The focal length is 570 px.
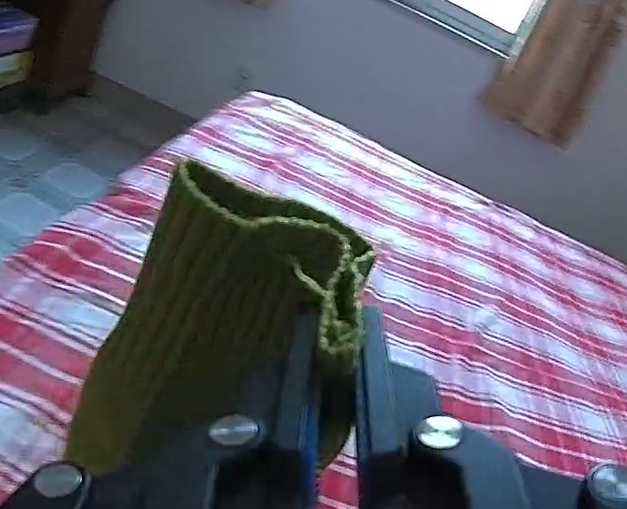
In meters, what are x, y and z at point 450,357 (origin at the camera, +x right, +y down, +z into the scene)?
(0.174, 0.136, 0.715)

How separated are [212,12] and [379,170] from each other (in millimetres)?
1266

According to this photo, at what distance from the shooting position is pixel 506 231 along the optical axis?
3.995 ft

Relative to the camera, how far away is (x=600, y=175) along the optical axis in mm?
2088

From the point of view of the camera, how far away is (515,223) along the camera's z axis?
1.315 metres

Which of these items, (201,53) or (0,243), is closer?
(0,243)

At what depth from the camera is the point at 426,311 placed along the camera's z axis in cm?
79.1

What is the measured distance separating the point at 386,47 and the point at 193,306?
2114mm

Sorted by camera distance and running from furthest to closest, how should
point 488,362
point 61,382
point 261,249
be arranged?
point 488,362 → point 61,382 → point 261,249

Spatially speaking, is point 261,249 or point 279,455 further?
point 261,249

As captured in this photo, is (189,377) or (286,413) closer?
(286,413)

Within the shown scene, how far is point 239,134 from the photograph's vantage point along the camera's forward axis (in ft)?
3.473

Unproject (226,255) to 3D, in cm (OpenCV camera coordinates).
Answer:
(-1.7, 0.0, 11.1)

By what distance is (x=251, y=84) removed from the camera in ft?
7.175

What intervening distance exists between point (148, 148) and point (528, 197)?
60.24 inches

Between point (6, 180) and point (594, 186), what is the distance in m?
2.168

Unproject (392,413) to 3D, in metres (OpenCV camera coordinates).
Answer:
(0.012, 0.025, 0.084)

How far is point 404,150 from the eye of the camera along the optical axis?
2.210m

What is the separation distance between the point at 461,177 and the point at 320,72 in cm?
70.3

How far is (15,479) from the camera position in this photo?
0.333 m

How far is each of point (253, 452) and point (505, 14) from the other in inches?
90.20

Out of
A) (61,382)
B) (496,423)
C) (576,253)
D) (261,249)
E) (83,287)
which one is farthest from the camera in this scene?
(576,253)

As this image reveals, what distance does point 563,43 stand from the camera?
1827 millimetres
